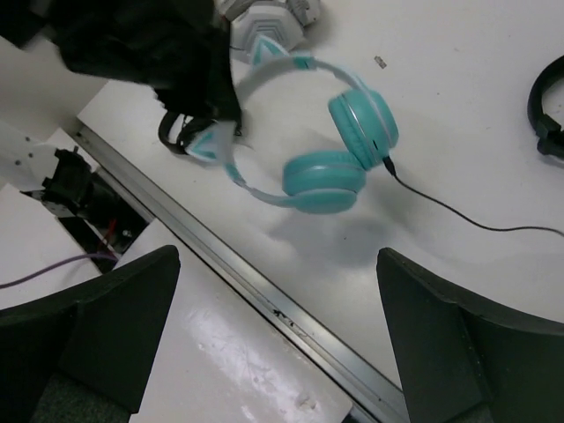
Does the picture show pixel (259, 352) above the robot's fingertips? no
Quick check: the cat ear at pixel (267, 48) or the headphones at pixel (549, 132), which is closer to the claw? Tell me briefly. the cat ear
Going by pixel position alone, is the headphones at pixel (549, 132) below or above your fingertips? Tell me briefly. In the image, the headphones at pixel (549, 132) is above the fingertips.
